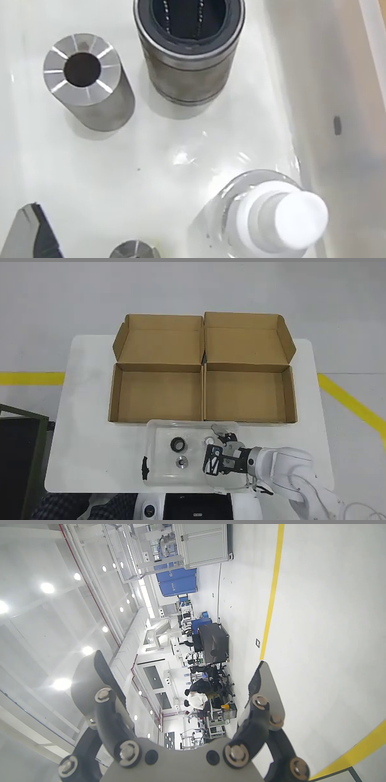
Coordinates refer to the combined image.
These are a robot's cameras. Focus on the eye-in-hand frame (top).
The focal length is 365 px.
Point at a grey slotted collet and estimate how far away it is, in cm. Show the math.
Position in the image: (88, 81)
Edge pixels: (66, 107), (118, 55)
Apparent span = √((118 − 66)² + (107 − 55)²) = 74 px
True span ≈ 3.6 cm
Depth = focal length × true span ÷ apparent span = 365 × 3.6 ÷ 74 = 17.8 cm
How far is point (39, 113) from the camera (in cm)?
22.3
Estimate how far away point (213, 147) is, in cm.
23.3
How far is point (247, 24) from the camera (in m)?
0.243
